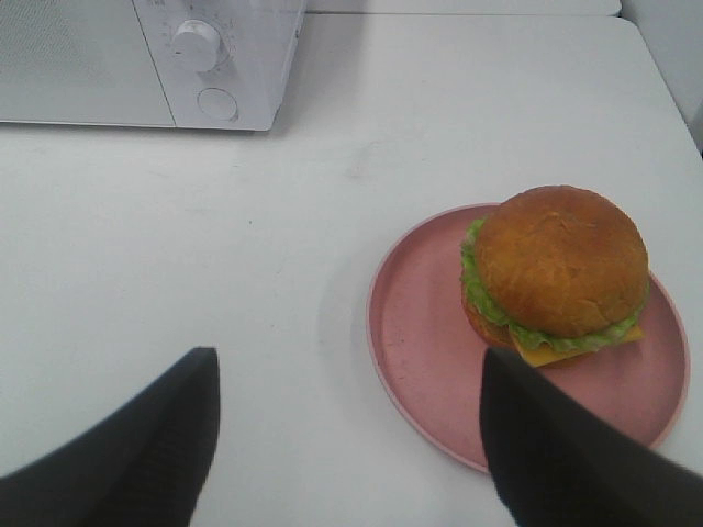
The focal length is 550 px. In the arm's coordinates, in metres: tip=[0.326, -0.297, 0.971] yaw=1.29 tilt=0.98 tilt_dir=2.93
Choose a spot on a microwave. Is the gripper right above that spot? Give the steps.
Microwave: at (123, 63)
Where the gripper would land: below the picture
Offset right in the picture ≈ -0.207 m
Offset up in the picture ≈ 0.358 m
Picture right, in the arm's axes = (cos(yaw), sin(yaw)) = (cos(1.29), sin(1.29)) = (0.277, 0.961)
Picture up, in the arm's axes = (-sin(yaw), cos(yaw)) = (-0.961, 0.277)
Move = offset right × picture right + offset up × picture up = -0.207 × (0.277, 0.961) + 0.358 × (-0.961, 0.277) = (-0.401, -0.100) m
Target = tip + move = (0.326, -0.297) + (-0.401, -0.100) = (-0.075, -0.397) m
Distance to move = √((-0.401)² + (-0.100)²) = 0.413 m
Lined up (within 0.02 m)? 0.413 ≥ 0.02, so no
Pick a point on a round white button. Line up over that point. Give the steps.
Round white button: at (218, 104)
Where the gripper would land: below the picture
Offset right in the picture ≈ -0.135 m
Offset up in the picture ≈ 0.348 m
Picture right, in the arm's axes = (cos(yaw), sin(yaw)) = (cos(1.29), sin(1.29)) = (0.277, 0.961)
Picture up, in the arm's axes = (-sin(yaw), cos(yaw)) = (-0.961, 0.277)
Move = offset right × picture right + offset up × picture up = -0.135 × (0.277, 0.961) + 0.348 × (-0.961, 0.277) = (-0.372, -0.033) m
Target = tip + move = (0.326, -0.297) + (-0.372, -0.033) = (-0.046, -0.330) m
Distance to move = √((-0.372)² + (-0.033)²) = 0.373 m
Already lined up (within 0.02 m)? 0.373 ≥ 0.02, so no
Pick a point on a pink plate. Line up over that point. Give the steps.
Pink plate: at (425, 346)
Where the gripper would land: below the picture
Offset right in the picture ≈ 0.034 m
Offset up in the picture ≈ 0.115 m
Picture right, in the arm's axes = (cos(yaw), sin(yaw)) = (cos(1.29), sin(1.29)) = (0.277, 0.961)
Picture up, in the arm's axes = (-sin(yaw), cos(yaw)) = (-0.961, 0.277)
Move = offset right × picture right + offset up × picture up = 0.034 × (0.277, 0.961) + 0.115 × (-0.961, 0.277) = (-0.101, 0.065) m
Target = tip + move = (0.326, -0.297) + (-0.101, 0.065) = (0.225, -0.232) m
Distance to move = √((-0.101)² + 0.065²) = 0.120 m
Already lined up (within 0.02 m)? 0.120 ≥ 0.02, so no
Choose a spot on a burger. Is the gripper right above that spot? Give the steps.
Burger: at (555, 275)
Where the gripper would land: below the picture
Offset right in the picture ≈ 0.102 m
Offset up in the picture ≈ 0.116 m
Picture right, in the arm's axes = (cos(yaw), sin(yaw)) = (cos(1.29), sin(1.29)) = (0.277, 0.961)
Picture up, in the arm's axes = (-sin(yaw), cos(yaw)) = (-0.961, 0.277)
Move = offset right × picture right + offset up × picture up = 0.102 × (0.277, 0.961) + 0.116 × (-0.961, 0.277) = (-0.083, 0.130) m
Target = tip + move = (0.326, -0.297) + (-0.083, 0.130) = (0.243, -0.167) m
Distance to move = √((-0.083)² + 0.130²) = 0.154 m
Lined up (within 0.02 m)? 0.154 ≥ 0.02, so no
